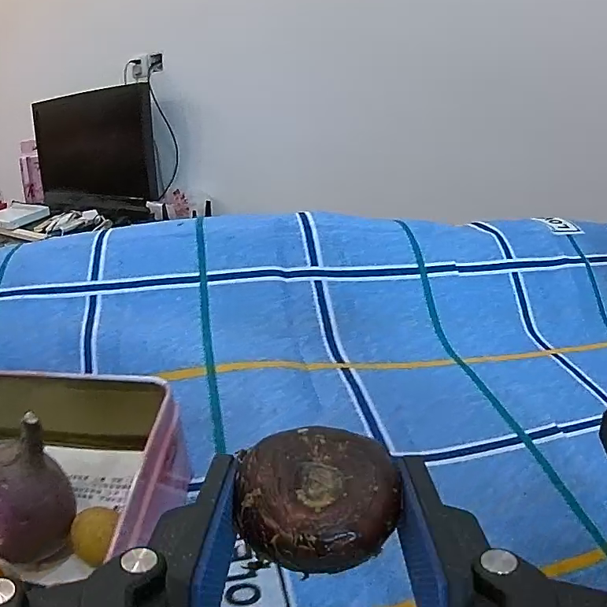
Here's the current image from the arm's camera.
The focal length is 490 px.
Q1. left or right: which way does the dark brown round fruit located at x=315, y=492 go to reach the blue checked cloth located at x=468, y=346?
1) right
2) left
A1. 1) right

Q2. From where the camera sits, is the blue checked cloth located at x=468, y=346 closer or farther than the dark brown round fruit located at x=315, y=492?
1) closer
2) farther
A2. 2) farther

Q3. Is the dark brown round fruit located at x=315, y=492 narrow enough for the fingers, given they open to 6 centimetres?
1) Yes
2) No
A3. 1) Yes

Q4. The blue checked cloth located at x=468, y=346 is the goal: which vertical direction on screen gets the dark brown round fruit located at x=315, y=492 there?
1) down
2) up
A4. 2) up

